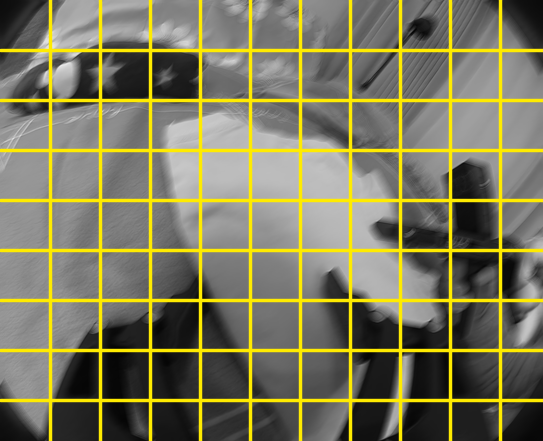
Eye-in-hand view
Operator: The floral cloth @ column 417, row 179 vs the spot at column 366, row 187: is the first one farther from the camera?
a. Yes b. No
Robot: a
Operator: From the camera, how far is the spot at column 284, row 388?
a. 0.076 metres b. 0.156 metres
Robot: a
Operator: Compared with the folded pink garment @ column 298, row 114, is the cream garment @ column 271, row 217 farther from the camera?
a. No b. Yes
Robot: a
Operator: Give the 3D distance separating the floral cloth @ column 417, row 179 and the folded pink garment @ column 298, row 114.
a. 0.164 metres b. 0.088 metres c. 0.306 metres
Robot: c
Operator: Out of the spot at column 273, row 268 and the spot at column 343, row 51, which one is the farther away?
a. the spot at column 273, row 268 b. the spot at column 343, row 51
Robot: b
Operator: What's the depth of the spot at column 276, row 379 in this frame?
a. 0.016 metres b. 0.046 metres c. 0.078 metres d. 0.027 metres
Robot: c
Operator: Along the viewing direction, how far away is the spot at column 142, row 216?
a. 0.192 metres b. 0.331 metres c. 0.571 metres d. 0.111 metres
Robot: d
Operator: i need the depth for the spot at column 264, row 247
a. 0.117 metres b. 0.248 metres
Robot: a
